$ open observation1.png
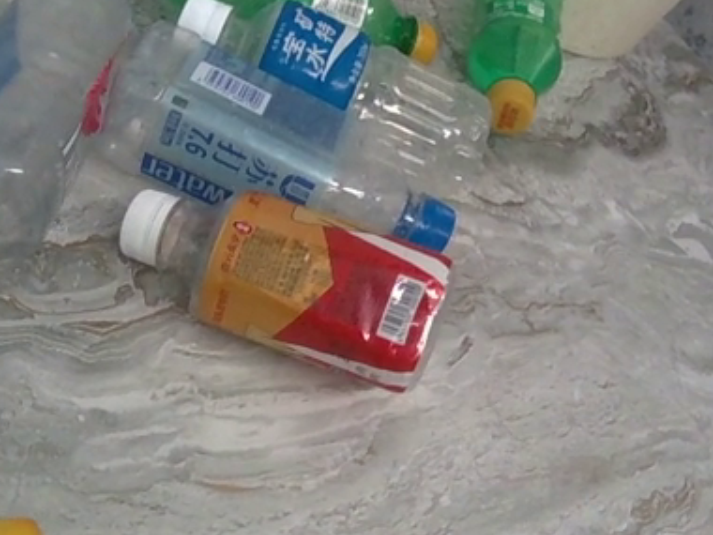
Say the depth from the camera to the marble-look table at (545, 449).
34.8 centimetres
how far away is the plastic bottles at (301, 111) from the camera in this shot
32.8 centimetres
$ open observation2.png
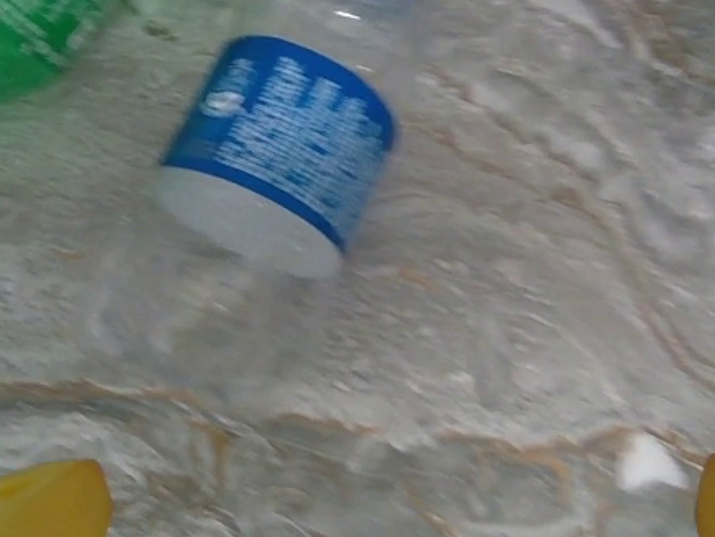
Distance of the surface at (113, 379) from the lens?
19.4 centimetres
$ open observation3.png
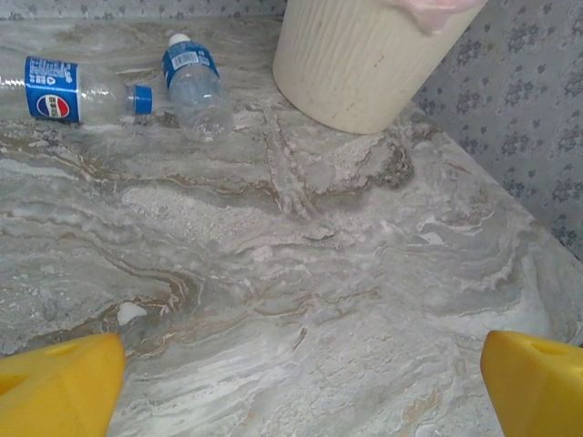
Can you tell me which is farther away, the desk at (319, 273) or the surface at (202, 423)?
the desk at (319, 273)
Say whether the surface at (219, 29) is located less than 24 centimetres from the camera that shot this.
no
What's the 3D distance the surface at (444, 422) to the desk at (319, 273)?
17.9 centimetres
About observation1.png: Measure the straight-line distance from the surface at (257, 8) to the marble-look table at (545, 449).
26.4 centimetres
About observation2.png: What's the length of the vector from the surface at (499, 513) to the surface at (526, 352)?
5.0 centimetres
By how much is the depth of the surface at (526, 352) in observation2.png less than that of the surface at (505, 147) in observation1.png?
27.2 centimetres
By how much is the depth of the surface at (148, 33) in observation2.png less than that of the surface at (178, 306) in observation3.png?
9.0 centimetres
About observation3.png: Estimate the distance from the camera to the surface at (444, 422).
32.5 centimetres
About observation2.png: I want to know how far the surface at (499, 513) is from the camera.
19.4 centimetres
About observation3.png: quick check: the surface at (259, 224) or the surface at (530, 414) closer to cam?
the surface at (530, 414)
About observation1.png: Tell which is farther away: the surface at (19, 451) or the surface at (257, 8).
the surface at (257, 8)
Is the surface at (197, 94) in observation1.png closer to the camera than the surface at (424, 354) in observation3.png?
yes
